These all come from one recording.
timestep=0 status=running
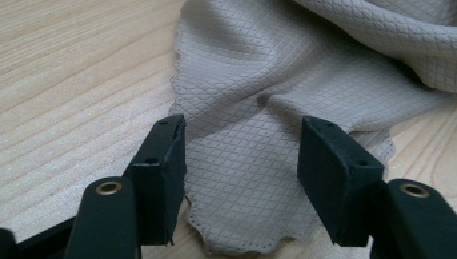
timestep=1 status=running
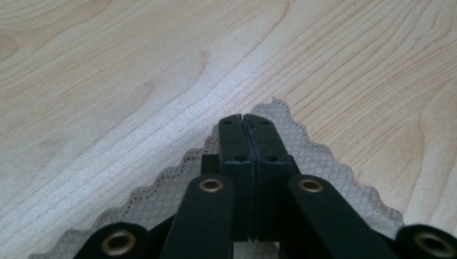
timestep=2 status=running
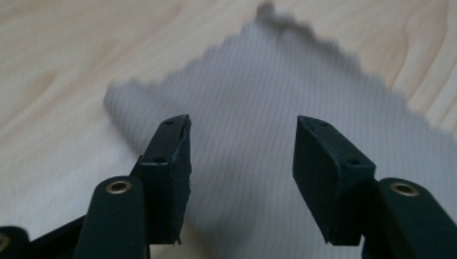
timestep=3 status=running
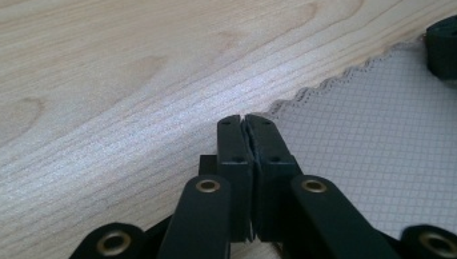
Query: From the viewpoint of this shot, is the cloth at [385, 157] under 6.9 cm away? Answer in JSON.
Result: {"estimate": false}
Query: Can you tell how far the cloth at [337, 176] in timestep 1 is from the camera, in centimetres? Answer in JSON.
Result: {"estimate_cm": 12.0}
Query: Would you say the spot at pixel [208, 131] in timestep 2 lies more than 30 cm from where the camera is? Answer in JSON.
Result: {"estimate": false}
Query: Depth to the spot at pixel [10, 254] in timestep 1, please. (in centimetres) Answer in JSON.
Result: {"estimate_cm": 10.4}
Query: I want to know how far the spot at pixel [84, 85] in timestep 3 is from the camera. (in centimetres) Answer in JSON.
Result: {"estimate_cm": 11.3}
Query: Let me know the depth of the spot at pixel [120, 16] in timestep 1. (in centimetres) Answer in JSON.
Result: {"estimate_cm": 15.2}
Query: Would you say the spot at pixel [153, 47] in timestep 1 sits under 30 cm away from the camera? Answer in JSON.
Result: {"estimate": true}
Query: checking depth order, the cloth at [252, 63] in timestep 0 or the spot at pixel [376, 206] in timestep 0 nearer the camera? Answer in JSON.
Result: {"estimate": "spot at pixel [376, 206] in timestep 0"}
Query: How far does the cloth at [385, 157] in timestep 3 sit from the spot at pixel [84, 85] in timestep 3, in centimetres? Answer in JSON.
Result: {"estimate_cm": 11.7}
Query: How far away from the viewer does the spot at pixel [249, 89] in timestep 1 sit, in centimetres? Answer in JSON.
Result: {"estimate_cm": 14.7}
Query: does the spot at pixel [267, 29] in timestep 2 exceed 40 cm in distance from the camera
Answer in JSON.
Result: {"estimate": false}
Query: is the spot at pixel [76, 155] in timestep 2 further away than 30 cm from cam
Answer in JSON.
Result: {"estimate": false}
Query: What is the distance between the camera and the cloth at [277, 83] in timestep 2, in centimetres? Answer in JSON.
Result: {"estimate_cm": 15.9}
